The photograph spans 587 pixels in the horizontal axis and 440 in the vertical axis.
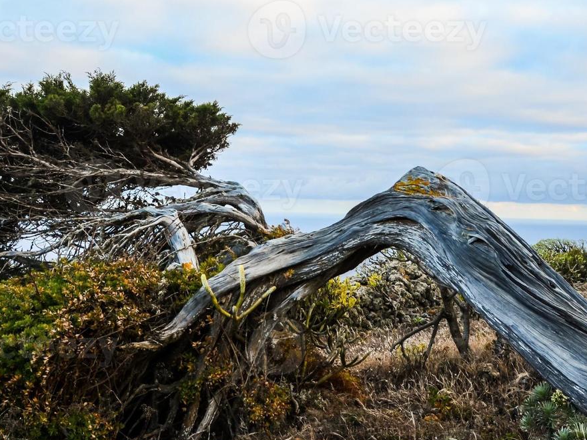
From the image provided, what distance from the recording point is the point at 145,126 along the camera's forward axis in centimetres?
1054

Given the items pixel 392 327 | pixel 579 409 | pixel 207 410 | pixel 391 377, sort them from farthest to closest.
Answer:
pixel 392 327, pixel 391 377, pixel 207 410, pixel 579 409

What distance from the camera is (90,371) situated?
5438mm

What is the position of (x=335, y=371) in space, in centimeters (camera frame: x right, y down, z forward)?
(47, 166, 729)

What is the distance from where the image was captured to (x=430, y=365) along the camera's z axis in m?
7.50

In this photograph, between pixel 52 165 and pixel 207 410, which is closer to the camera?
pixel 207 410

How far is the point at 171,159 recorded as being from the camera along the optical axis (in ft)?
36.3

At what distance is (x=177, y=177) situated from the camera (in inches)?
418

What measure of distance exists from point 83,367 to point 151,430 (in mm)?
976

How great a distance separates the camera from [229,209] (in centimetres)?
931

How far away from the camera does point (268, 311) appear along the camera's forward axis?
20.4 ft

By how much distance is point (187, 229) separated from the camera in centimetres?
927

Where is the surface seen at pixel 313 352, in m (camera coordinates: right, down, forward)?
(0.22, 1.43, 7.19)

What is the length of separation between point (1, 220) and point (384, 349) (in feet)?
20.8

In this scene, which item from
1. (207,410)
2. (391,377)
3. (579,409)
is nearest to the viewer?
(579,409)

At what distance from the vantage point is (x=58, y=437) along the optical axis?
536cm

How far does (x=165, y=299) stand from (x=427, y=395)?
8.93 ft

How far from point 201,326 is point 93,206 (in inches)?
195

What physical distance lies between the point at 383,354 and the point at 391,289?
14.6 feet

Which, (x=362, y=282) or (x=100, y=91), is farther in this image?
(x=362, y=282)

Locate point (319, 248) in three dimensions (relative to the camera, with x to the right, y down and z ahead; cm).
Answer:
(24, 26, 605)

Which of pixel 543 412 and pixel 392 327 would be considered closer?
pixel 543 412

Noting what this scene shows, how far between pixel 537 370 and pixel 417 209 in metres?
1.57
